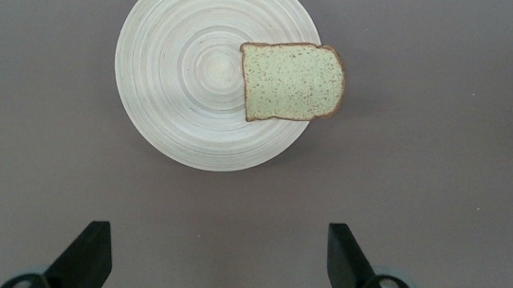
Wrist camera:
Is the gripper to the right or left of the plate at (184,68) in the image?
Right.

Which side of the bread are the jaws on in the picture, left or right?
Left.

